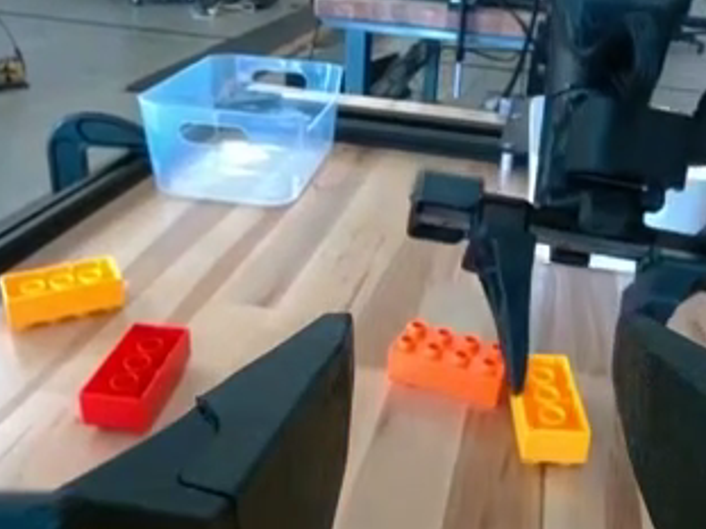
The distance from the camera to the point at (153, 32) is one hundred eighty-six inches.
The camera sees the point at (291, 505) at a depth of three inches.
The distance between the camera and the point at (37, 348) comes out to seventeen inches.
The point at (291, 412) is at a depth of three inches.
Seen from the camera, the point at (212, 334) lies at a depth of eighteen inches.
